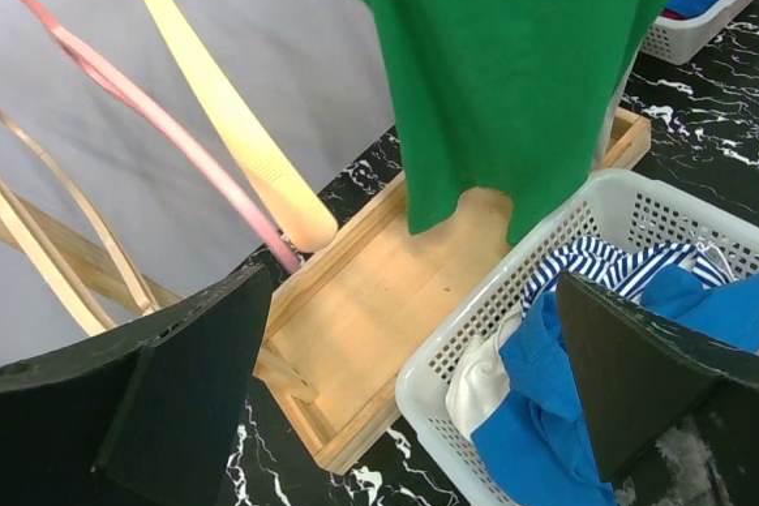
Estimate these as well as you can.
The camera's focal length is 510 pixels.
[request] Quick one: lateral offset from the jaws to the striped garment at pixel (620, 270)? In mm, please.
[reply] Maybe 192mm right.
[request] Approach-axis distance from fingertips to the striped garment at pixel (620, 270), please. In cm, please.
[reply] Something like 19.1cm.
